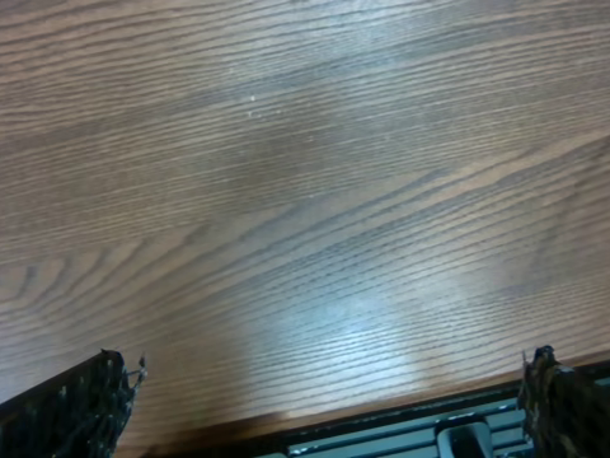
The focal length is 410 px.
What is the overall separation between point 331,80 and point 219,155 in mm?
95

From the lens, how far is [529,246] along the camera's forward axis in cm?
31.6

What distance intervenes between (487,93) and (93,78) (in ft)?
0.890

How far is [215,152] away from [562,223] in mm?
270

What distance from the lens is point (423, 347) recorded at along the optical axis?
34.8 cm

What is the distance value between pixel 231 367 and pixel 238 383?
18mm

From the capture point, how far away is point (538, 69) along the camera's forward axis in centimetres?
27.5

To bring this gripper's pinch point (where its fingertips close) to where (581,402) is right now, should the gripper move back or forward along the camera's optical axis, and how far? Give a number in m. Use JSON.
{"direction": "back", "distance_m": 0.021}

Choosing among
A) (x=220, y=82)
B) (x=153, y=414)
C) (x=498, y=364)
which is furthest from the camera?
(x=153, y=414)

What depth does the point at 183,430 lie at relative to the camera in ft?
1.253

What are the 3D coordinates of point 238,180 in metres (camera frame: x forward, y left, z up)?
(0.307, 0.048, 0.036)

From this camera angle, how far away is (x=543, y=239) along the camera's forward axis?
12.37 inches

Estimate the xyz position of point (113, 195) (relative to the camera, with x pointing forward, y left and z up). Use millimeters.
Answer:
(313, 140, 25)

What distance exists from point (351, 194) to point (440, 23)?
130 millimetres

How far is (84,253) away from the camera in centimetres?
32.9

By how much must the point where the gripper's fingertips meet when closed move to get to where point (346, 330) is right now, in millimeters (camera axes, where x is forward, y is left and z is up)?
(249, -30, -51)

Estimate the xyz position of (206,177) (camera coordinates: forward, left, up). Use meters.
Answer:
(0.307, 0.071, 0.037)

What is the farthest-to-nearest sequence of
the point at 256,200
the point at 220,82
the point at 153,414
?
1. the point at 153,414
2. the point at 256,200
3. the point at 220,82

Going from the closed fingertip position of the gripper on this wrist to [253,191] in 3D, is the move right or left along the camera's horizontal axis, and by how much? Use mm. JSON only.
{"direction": "left", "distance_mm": 43}

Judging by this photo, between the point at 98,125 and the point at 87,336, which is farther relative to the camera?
the point at 87,336

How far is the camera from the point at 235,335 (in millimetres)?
349

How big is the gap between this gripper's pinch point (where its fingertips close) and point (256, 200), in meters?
0.227

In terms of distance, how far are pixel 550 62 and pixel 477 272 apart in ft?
0.532

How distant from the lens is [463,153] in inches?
11.62

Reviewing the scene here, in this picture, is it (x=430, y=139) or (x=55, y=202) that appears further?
(x=55, y=202)

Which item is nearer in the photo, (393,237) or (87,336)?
(393,237)

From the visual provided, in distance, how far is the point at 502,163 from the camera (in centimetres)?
29.6
